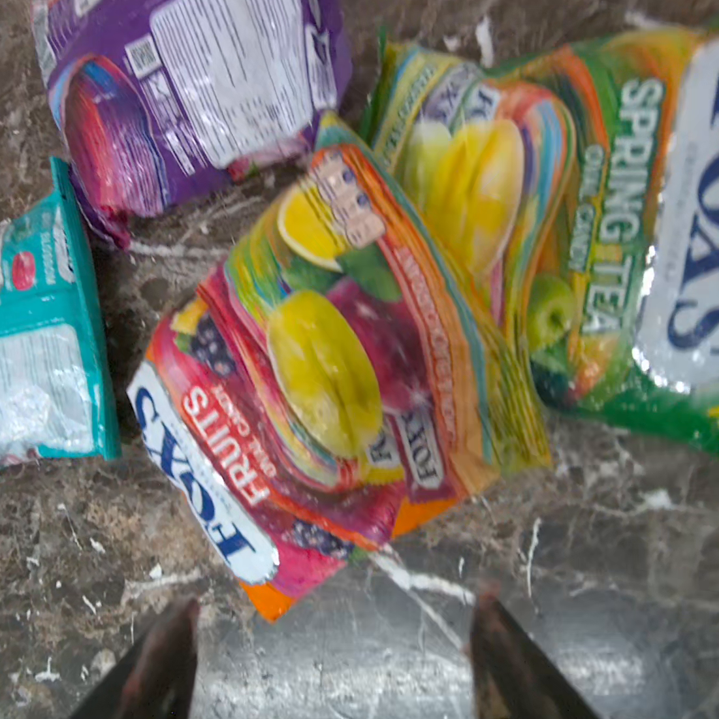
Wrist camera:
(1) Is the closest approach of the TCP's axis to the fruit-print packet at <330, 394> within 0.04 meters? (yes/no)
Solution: yes
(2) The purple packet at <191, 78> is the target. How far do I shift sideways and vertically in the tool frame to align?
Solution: left: 5.8 centimeters and up: 10.9 centimeters
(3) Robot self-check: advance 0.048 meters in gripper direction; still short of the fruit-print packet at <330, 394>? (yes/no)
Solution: yes
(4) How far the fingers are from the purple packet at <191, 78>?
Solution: 19.1 centimeters
